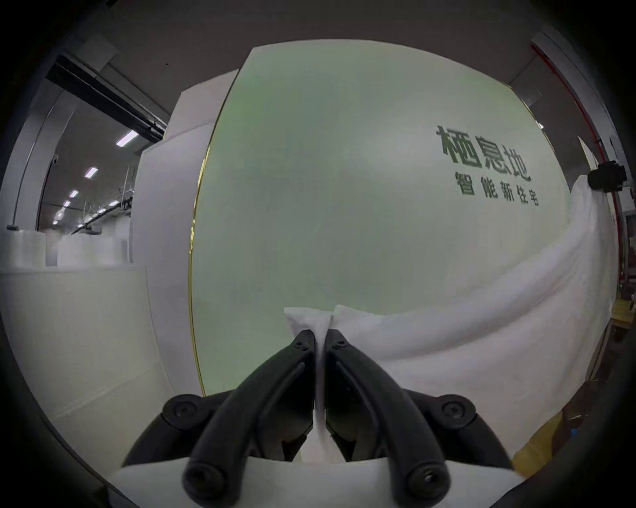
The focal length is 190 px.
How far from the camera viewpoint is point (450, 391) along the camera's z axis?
186 mm

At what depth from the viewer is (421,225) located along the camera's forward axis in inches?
8.95

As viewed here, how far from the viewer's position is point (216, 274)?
0.23 m

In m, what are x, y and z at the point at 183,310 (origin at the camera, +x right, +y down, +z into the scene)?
(-0.196, 0.081, 0.221)

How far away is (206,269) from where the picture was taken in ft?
0.75

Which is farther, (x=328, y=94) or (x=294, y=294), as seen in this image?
(x=328, y=94)

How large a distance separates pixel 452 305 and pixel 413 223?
0.411 ft

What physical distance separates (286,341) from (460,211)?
1.003 ft

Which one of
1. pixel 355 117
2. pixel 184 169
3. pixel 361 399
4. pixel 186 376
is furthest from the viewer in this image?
pixel 184 169

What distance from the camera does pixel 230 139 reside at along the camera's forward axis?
263mm

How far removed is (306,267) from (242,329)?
0.12 metres

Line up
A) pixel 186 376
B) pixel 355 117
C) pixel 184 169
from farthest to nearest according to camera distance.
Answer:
1. pixel 184 169
2. pixel 355 117
3. pixel 186 376

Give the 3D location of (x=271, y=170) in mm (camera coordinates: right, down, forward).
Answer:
(-67, -120, 248)

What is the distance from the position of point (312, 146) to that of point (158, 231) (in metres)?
0.29

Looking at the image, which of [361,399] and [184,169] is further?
[184,169]

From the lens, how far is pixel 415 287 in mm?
215

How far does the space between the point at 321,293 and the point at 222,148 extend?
0.931ft

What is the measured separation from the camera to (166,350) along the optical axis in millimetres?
206

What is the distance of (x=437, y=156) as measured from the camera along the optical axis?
244 mm

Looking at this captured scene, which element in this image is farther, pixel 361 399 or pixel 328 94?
pixel 328 94

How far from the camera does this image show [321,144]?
253 mm

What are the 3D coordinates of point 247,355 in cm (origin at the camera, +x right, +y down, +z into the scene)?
(-9.2, 13.1, 21.0)

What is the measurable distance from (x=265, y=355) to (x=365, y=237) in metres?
0.19
